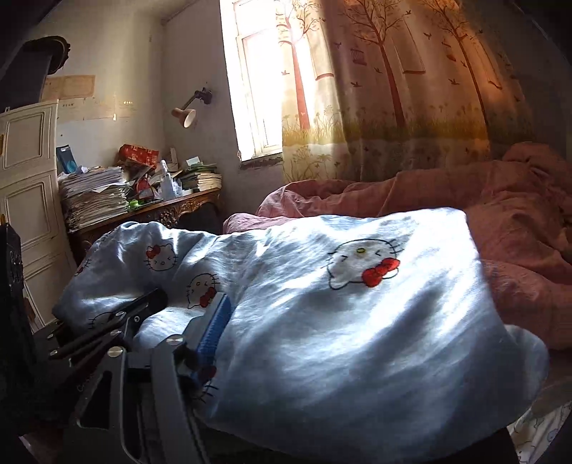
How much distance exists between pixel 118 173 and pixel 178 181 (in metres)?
0.353

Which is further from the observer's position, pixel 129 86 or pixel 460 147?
pixel 129 86

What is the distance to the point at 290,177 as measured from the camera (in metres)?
1.031

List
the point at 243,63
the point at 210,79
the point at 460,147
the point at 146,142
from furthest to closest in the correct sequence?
the point at 146,142
the point at 210,79
the point at 243,63
the point at 460,147

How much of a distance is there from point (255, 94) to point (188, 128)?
544 millimetres

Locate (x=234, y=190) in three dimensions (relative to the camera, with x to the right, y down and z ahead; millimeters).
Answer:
(-306, -302, 1263)

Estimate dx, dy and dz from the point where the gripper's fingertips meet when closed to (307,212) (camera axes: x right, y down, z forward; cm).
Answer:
(6.6, -12.4, 55.6)

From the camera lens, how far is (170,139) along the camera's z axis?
4.393 feet

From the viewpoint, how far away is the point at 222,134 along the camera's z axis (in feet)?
3.859

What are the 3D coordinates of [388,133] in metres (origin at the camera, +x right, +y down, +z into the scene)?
(0.474, -0.496, 0.845)

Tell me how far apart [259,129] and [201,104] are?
49.0 cm

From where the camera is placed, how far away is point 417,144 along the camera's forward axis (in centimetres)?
78.7

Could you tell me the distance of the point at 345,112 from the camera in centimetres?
84.7

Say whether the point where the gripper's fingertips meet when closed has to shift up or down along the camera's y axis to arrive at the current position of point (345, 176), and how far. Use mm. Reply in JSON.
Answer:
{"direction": "up", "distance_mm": 329}

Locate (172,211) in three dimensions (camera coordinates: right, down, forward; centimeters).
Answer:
(-53.3, -13.7, 92.5)

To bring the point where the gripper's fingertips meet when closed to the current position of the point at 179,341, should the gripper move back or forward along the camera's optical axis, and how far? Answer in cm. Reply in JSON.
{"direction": "back", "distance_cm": 4.8}

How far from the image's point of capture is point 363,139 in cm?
86.7

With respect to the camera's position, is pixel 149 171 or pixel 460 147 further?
pixel 149 171

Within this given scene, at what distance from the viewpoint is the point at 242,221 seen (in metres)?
0.537

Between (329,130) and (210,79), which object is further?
(210,79)

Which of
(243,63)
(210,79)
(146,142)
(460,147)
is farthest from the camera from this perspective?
(146,142)

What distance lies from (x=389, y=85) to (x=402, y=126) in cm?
22.5

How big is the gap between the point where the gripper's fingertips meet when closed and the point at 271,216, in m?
0.634

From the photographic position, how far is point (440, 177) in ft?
1.758

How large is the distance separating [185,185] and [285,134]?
0.609 metres

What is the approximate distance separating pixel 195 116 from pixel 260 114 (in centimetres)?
49.8

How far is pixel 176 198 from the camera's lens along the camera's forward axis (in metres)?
0.954
